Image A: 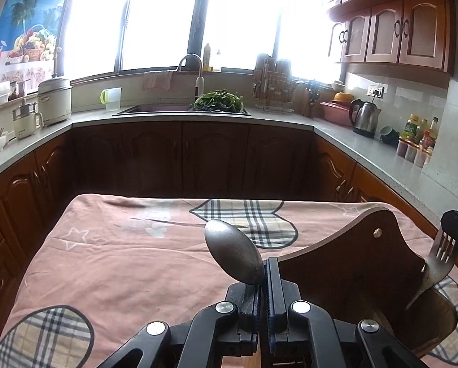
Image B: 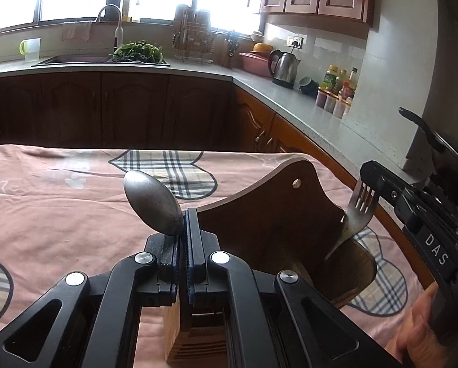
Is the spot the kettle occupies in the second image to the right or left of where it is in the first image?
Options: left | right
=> left
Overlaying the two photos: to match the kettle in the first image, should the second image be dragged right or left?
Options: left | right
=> right
